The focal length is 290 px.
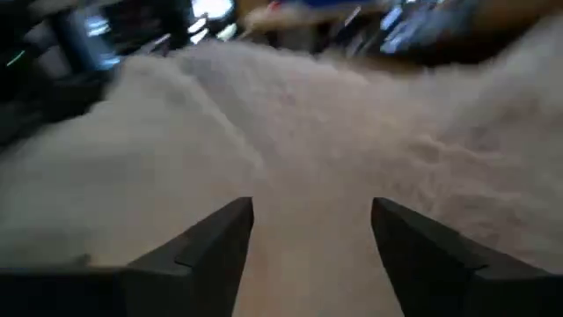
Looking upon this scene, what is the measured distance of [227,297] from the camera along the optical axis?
7.6 cm

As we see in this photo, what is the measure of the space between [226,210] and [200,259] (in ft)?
0.10

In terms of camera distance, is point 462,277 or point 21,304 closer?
point 21,304

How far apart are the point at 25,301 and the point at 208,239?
36 millimetres

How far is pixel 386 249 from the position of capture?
0.09 metres

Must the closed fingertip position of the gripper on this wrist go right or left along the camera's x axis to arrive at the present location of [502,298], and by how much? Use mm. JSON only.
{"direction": "right", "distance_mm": 27}

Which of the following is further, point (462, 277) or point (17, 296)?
point (462, 277)

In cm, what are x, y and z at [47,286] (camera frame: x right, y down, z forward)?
(-2.9, 1.6, 3.5)

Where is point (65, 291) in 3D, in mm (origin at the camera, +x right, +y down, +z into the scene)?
(-27, 16, 35)

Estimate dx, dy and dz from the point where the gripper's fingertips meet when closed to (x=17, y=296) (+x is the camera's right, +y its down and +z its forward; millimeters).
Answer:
(-44, -1, -74)

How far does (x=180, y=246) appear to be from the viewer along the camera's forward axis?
66 mm

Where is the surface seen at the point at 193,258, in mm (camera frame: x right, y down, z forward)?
(-19, 21, 60)

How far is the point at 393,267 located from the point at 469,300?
0.03m

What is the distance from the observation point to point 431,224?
79 millimetres

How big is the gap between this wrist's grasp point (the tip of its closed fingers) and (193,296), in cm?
6.2

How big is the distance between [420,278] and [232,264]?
0.05m

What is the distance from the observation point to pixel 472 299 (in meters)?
0.06

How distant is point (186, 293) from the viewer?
2.03 inches

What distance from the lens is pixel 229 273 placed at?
7.6 centimetres

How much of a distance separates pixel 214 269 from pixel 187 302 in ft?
0.04

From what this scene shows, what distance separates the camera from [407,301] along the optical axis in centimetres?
7.9

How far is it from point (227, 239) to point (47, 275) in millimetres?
43

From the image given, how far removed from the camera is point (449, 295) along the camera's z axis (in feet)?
0.20
